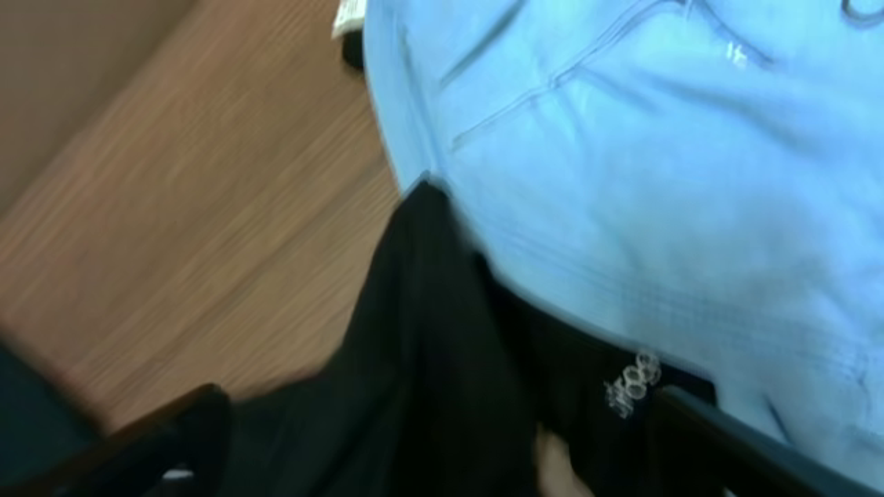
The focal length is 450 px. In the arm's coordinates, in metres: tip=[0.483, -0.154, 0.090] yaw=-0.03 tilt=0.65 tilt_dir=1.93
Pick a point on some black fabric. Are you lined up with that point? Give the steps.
Black fabric: at (459, 367)
Spot straight below the gripper: (499, 371)
Gap right in the image: about -0.016 m
Gap up in the image: about 0.001 m
Image right, in the arm's axes = (cos(yaw), sin(yaw)) = (cos(-0.03), sin(-0.03)) = (1.000, -0.030)
Image up, in the arm's axes = (-sin(yaw), cos(yaw)) = (0.030, 1.000)
Move = gap right * image right + gap up * image up = -0.016 * (1.000, -0.030) + 0.001 * (0.030, 1.000) = (-0.016, 0.001) m
Target = tip + move = (0.483, -0.154) + (-0.016, 0.001) = (0.467, -0.153) m
Distance to move = sqrt((-0.016)^2 + 0.001^2) = 0.016 m
Lined up (within 0.02 m)? 0.016 < 0.02, so yes
